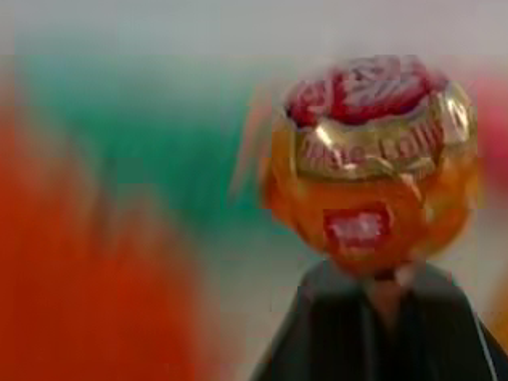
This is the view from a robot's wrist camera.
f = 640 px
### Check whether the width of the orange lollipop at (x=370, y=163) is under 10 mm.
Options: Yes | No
No

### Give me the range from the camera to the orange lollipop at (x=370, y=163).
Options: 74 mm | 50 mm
74 mm

